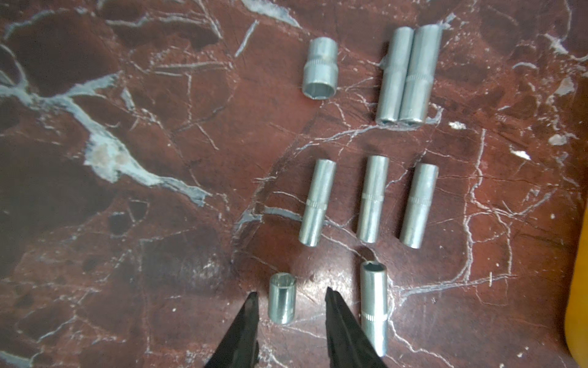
Relative to my fingers, the short socket at [321, 70] is on my right.
Depth-wise, along the approach, the short socket at [321, 70] lies in front of the fingers by 5.0 centimeters.
For the arm to point straight at the short socket at [321, 70], its up/down shift in the gripper's own frame is 8.8 centimeters up.
